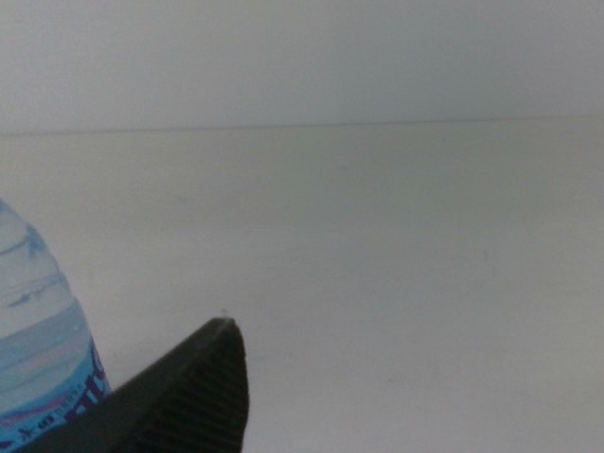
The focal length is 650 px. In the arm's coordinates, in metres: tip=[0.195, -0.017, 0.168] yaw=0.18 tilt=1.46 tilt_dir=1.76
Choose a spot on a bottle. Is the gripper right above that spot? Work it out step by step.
Bottle: at (13, 338)
Going straight down, the gripper lands: below the picture
Error right in the picture ≈ -0.155 m
Error up in the picture ≈ 0.098 m
Picture right, in the arm's axes = (cos(yaw), sin(yaw)) = (cos(0.18), sin(0.18)) = (0.984, 0.179)
Picture up, in the arm's axes = (-sin(yaw), cos(yaw)) = (-0.179, 0.984)
Move = error right × picture right + error up × picture up = -0.155 × (0.984, 0.179) + 0.098 × (-0.179, 0.984) = (-0.170, 0.069) m
New position = tip + move = (0.195, -0.017) + (-0.170, 0.069) = (0.025, 0.052) m
Length of the move = √((-0.170)² + 0.069²) = 0.183 m
Lined up (within 0.02 m)? 0.183 ≥ 0.02, so no
